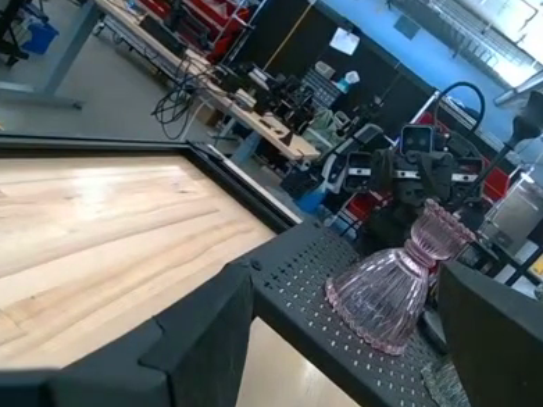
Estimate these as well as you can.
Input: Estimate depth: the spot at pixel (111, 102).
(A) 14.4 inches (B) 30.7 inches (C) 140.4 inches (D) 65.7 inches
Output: (C)
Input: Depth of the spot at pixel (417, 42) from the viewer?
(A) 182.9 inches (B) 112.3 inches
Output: (A)
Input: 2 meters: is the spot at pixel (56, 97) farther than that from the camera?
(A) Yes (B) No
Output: (A)
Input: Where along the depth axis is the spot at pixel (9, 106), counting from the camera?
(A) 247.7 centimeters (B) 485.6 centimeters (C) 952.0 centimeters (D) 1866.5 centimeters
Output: (A)
